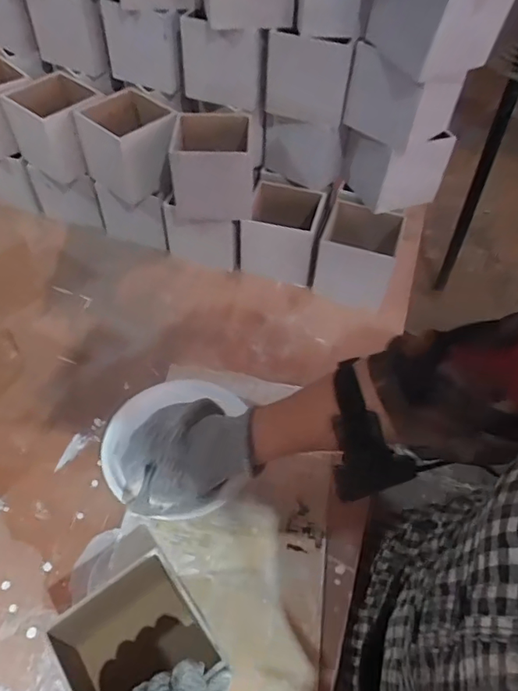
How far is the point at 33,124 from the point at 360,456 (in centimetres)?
67.2

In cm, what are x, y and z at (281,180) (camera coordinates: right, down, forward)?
(3.7, -27.4, 84.4)

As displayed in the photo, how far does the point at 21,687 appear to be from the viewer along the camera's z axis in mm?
480

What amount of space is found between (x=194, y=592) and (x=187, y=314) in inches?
15.77

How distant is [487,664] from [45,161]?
0.845 metres

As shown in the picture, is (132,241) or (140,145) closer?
(140,145)

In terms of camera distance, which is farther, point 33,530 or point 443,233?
point 443,233

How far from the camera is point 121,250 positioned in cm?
87.9

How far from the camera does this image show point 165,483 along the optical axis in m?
0.415

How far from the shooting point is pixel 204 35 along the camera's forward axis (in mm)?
685

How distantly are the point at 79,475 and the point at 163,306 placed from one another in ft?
0.947

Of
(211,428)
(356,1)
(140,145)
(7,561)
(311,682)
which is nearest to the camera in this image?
(211,428)

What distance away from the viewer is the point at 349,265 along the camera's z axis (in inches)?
29.33

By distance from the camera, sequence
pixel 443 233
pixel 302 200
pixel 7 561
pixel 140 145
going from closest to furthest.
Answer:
pixel 7 561
pixel 140 145
pixel 302 200
pixel 443 233

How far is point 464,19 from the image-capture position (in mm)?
553

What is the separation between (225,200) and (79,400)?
1.154ft

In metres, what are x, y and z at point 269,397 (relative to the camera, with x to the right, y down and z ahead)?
(0.014, 0.070, 0.686)

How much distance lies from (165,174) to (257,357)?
297 mm

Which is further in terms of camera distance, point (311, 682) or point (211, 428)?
point (311, 682)

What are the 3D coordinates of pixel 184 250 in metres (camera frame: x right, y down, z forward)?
(-0.120, -0.153, 0.822)

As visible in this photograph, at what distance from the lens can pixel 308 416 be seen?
1.360 feet

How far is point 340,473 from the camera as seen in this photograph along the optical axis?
0.430 metres

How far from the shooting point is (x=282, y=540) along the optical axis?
56.8 centimetres
